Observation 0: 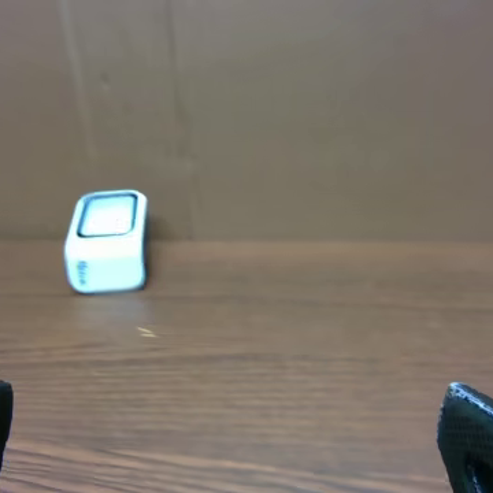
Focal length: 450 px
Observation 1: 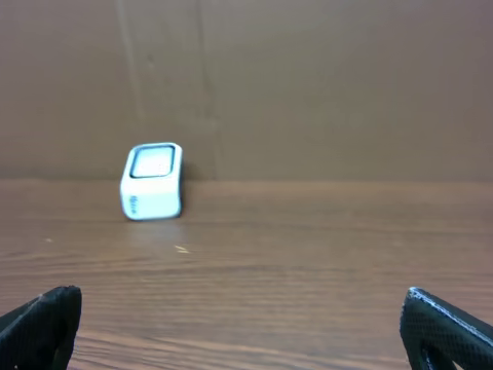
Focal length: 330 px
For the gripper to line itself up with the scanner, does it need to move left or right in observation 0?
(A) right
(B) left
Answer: B
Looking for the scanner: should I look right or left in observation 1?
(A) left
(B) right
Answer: A
